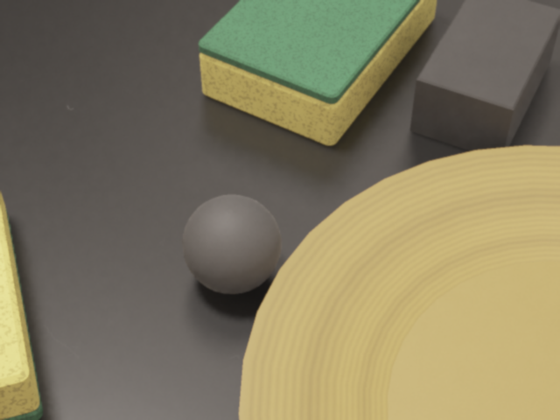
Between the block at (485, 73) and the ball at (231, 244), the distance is 5.9in.
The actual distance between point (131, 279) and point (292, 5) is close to 6.3in.
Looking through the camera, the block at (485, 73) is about 17.8in away.
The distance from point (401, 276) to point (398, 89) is 4.8in.
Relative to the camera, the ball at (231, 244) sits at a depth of 15.2in.
